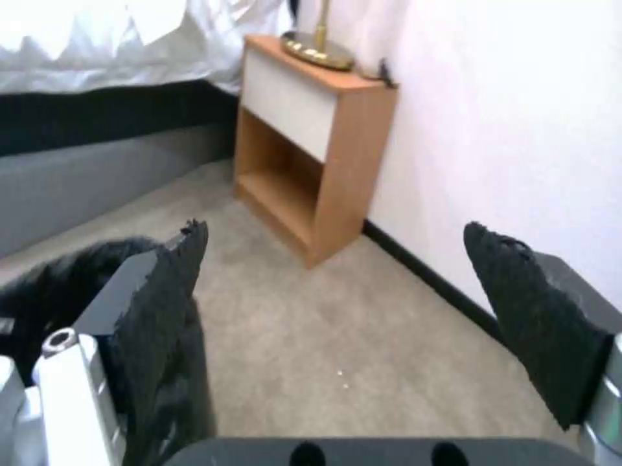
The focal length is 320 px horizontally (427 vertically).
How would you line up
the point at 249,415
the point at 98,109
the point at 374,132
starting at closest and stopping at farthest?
1. the point at 249,415
2. the point at 98,109
3. the point at 374,132

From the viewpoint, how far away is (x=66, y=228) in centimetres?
86.2

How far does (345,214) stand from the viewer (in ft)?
3.442

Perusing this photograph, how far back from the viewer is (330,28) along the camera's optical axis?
1172 mm

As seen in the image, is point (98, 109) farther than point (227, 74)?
No

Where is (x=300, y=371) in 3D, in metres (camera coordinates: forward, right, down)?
(0.745, -0.026, 0.244)

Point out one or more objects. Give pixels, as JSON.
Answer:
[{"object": "wooden nightstand", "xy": [311, 148]}]

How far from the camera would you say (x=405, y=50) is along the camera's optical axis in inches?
39.23

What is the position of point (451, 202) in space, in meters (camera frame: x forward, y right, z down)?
(0.989, 0.438, -0.076)

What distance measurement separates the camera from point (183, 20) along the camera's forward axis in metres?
0.771

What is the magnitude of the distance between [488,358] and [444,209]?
1.165ft

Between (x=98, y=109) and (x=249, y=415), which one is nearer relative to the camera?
(x=249, y=415)

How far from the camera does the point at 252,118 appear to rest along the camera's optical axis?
1090 millimetres

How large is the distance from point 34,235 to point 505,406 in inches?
49.39

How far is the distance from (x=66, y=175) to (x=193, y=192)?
389mm

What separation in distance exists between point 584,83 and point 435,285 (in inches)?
22.14

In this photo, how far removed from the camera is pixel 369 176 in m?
1.081

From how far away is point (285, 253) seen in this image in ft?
3.386
